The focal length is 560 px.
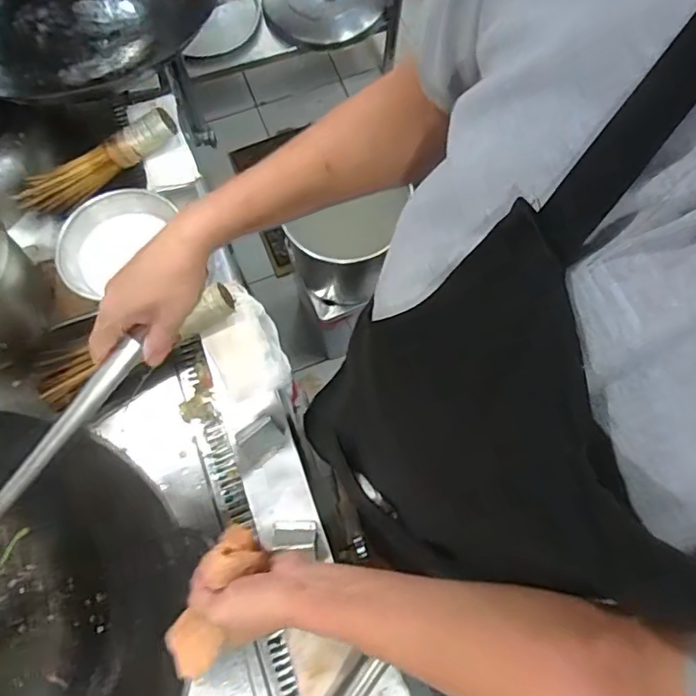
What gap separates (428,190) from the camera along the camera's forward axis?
33.0 cm

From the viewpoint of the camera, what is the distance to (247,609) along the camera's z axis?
49.4 cm

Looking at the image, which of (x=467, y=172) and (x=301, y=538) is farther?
(x=301, y=538)

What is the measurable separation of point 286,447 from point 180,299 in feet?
1.092

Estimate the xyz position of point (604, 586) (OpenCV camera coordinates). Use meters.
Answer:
(0.123, 0.113, 0.271)

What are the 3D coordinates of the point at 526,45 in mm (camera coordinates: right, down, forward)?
(76, -129, 227)

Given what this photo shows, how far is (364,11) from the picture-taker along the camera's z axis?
156.2 centimetres

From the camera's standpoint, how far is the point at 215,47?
5.172 feet

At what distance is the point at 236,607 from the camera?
1.640 feet

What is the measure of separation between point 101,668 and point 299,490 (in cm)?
27.5

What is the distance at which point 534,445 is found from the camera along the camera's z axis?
0.262 m

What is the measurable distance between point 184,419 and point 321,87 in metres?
1.432

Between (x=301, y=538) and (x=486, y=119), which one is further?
(x=301, y=538)

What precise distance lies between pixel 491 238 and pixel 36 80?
852mm

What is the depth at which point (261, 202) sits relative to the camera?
46.3cm

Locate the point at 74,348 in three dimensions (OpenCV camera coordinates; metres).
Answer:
(-0.377, -0.001, 0.785)

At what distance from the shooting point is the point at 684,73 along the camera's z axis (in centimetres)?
16.5

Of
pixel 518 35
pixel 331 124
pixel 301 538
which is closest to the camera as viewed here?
pixel 518 35

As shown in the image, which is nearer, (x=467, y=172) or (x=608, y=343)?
(x=608, y=343)

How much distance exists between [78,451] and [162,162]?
474 mm

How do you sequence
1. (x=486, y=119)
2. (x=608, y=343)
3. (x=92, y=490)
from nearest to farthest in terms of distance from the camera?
(x=608, y=343) → (x=486, y=119) → (x=92, y=490)

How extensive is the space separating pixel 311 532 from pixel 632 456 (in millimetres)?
558

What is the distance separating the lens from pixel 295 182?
1.523ft
